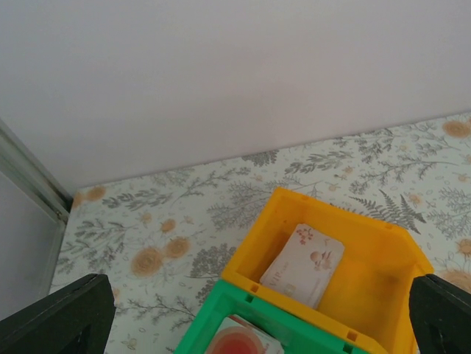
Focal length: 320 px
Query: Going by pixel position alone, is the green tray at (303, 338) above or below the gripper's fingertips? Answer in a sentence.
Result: The green tray at (303, 338) appears below the gripper's fingertips in the shot.
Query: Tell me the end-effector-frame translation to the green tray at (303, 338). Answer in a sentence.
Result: It's 0.036 metres to the right, 0.163 metres down and 0.111 metres forward in the gripper's frame.
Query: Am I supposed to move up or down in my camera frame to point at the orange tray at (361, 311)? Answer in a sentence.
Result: To face the orange tray at (361, 311) head-on, the arm should shift in its camera frame down.
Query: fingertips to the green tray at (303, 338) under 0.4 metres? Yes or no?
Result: yes
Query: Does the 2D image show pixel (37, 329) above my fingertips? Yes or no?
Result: No.
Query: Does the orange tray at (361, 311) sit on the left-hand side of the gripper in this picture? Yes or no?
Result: no
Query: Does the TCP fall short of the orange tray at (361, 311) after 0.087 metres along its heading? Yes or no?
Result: yes
